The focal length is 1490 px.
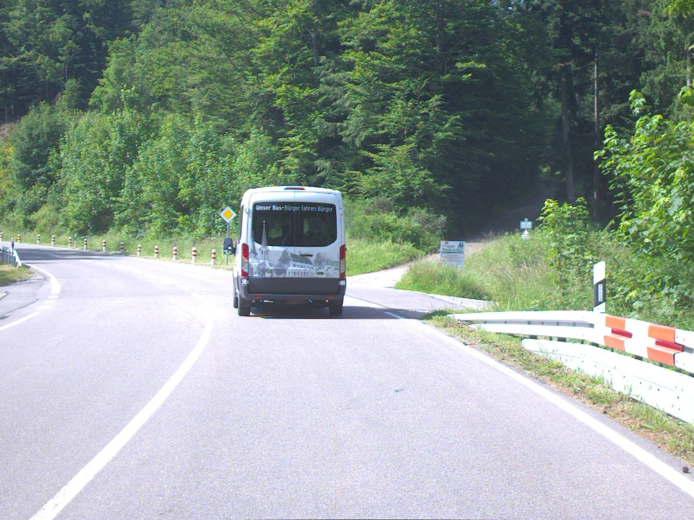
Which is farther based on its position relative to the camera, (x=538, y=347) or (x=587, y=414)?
(x=538, y=347)

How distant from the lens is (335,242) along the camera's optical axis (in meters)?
26.9

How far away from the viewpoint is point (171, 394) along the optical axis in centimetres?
1417

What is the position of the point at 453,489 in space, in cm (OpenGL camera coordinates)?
(64, -137, -890)

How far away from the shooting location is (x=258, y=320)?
26.3 meters

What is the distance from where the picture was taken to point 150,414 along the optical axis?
1262cm

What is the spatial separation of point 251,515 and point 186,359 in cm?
1017

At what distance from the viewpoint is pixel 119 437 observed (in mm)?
11207

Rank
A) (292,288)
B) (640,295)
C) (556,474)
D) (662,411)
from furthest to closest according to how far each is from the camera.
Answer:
(292,288)
(640,295)
(662,411)
(556,474)

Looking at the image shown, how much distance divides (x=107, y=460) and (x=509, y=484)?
9.18 feet

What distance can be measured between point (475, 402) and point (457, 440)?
2.47 metres

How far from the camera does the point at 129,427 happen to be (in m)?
11.9

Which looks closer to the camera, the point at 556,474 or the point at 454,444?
the point at 556,474

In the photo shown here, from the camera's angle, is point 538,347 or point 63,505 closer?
point 63,505

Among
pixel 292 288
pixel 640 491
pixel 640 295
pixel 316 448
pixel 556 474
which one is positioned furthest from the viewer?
pixel 292 288

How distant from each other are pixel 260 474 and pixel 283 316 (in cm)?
1821

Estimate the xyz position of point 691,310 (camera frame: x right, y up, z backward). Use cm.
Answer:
(433, -63, -1866)

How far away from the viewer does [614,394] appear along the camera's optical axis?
44.6 feet

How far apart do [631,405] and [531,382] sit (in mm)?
2363

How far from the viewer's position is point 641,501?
28.2 feet

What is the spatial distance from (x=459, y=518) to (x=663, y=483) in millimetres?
1707

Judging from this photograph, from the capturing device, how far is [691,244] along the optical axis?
61.4ft

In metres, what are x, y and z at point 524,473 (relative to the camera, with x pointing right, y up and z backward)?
(1.13, -1.36, -9.51)
